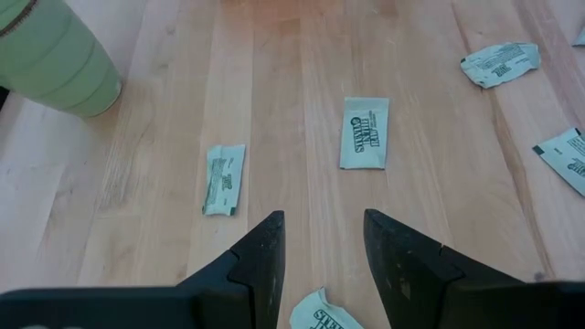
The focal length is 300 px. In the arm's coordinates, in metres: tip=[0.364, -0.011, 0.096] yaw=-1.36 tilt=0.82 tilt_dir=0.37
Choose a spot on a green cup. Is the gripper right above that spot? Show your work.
Green cup: pixel (58, 68)
Spot straight below the gripper: (335, 260)
Gap right in the picture ≈ -0.212 m
Gap up in the picture ≈ 0.147 m
Picture right, in the arm's axes = (cos(yaw), sin(yaw)) = (cos(-1.36), sin(-1.36)) = (0.209, -0.978)
Picture up, in the arm's axes = (-sin(yaw), cos(yaw)) = (0.978, 0.209)
Move = gap right × picture right + gap up × picture up = -0.212 × (0.209, -0.978) + 0.147 × (0.978, 0.209) = (0.099, 0.238) m
Target = tip + move = (0.364, -0.011) + (0.099, 0.238) = (0.463, 0.227) m
Length of the move = √(0.099² + 0.238²) = 0.258 m
Lined up (within 0.02 m)? 0.258 ≥ 0.02, so no
